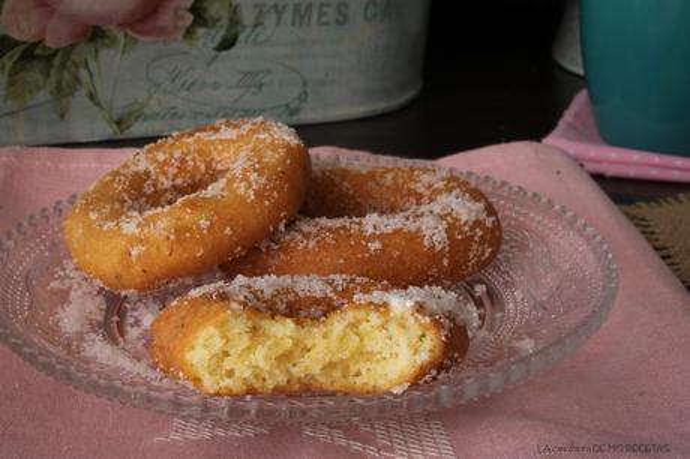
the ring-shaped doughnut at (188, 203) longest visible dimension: 8 cm
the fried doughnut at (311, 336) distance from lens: 40 cm
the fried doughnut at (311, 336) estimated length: 8 cm
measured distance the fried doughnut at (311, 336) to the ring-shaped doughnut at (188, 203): 7 cm
